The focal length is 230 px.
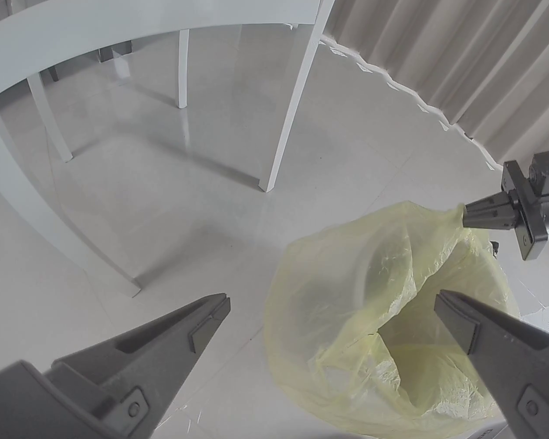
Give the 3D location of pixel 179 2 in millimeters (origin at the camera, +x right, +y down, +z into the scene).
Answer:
(-75, -142, 110)

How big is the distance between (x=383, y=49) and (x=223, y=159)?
119.1cm

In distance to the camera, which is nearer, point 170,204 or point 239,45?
point 170,204

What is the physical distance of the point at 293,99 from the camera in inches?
12.39

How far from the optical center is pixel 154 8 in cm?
10.3

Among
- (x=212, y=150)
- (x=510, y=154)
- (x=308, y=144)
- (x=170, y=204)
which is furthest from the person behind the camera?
(x=510, y=154)

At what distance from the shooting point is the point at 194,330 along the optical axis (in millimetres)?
81

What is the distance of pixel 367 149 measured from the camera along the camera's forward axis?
668mm

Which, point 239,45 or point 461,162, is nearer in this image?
point 461,162

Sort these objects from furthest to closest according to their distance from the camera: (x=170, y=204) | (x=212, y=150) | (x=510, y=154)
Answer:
(x=510, y=154)
(x=212, y=150)
(x=170, y=204)

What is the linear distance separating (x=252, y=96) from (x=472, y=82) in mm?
1107

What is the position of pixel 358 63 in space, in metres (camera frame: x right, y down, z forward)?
(0.481, -0.956, 1.107)

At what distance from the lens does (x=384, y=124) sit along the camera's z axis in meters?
0.777

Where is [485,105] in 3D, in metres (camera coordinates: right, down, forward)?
(1.084, -0.579, 0.747)

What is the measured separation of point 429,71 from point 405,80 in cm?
15.3

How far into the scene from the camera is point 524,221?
139 mm

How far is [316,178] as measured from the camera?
56.4cm

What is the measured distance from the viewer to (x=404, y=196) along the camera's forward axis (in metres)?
0.593

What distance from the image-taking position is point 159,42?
2.596 ft

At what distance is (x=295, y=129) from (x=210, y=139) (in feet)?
0.845

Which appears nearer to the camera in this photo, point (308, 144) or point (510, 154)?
point (308, 144)

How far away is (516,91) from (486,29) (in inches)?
14.00

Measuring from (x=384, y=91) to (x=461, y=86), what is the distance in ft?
1.457
